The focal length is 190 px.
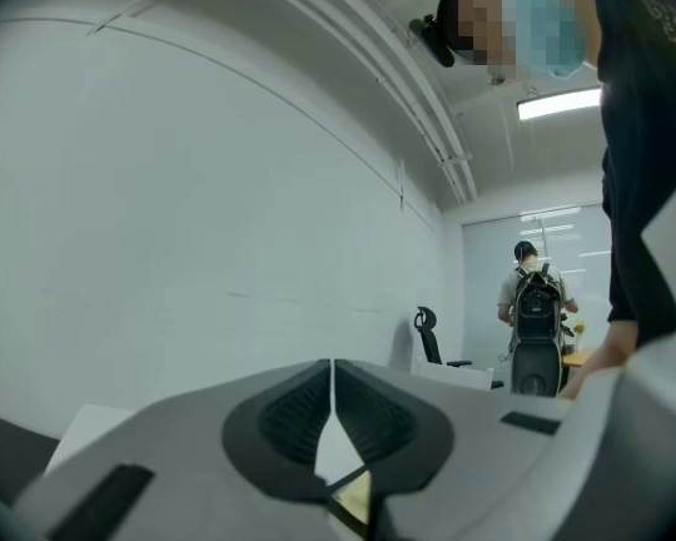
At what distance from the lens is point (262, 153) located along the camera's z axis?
74.8 cm

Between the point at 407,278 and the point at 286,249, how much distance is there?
1.19 meters

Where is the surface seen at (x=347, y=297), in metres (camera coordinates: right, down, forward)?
(0.053, 0.153, 1.060)

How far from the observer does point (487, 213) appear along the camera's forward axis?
2.26 m

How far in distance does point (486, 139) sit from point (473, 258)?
2032 mm

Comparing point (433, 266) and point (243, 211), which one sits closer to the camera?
point (243, 211)

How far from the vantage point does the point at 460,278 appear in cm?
235.6

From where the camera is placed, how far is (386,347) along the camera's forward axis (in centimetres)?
131.0

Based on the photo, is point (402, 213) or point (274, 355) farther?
point (402, 213)

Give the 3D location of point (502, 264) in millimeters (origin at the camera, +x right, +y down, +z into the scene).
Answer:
(2180, -67, 2047)

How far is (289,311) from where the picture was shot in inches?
31.51

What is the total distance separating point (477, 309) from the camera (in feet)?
7.03

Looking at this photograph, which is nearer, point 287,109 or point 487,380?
point 487,380

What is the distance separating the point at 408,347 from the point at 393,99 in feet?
10.36

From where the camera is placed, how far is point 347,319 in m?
1.04

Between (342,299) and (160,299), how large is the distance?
0.82 m

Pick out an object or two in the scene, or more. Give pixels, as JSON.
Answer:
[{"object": "backpack", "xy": [536, 309]}]

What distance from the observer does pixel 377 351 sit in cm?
122.9
